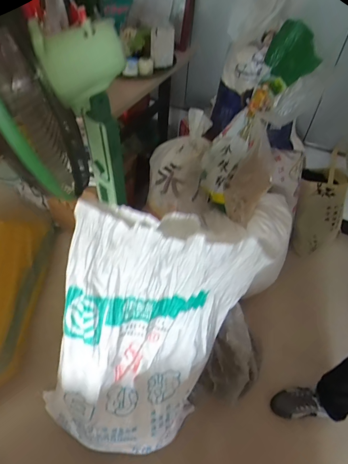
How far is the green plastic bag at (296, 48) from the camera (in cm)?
93.7
